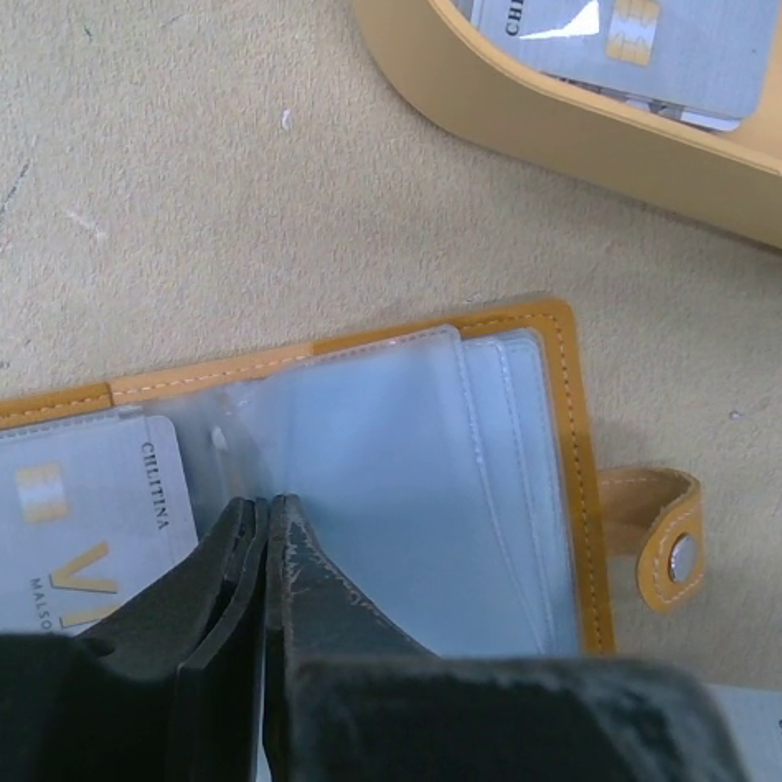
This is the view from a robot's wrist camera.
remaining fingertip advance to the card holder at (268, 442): 0.010 m
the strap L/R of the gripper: Right
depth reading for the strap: 0.137 m
